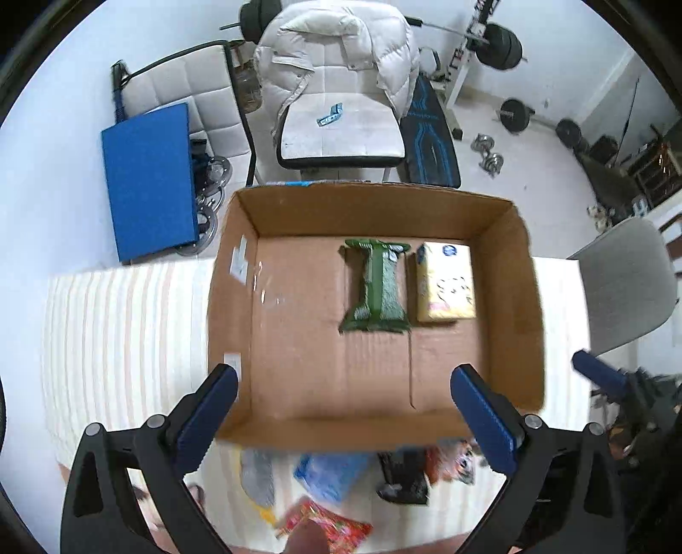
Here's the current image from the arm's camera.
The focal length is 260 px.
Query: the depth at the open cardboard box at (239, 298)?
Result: 26.8 cm
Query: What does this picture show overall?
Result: Robot gripper jaws reach toward an open cardboard box holding two packages, with chairs and weights in the room behind.
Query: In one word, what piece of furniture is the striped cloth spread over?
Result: Table
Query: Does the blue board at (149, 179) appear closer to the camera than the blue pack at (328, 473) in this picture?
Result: no
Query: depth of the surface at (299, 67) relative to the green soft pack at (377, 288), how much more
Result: 36.6 cm
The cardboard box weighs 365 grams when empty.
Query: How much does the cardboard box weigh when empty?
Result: 365 grams
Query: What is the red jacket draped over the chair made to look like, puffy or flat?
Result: The jacket on the chair is white, not red, and it looks puffy.
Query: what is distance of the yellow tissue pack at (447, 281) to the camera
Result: 28.0 cm
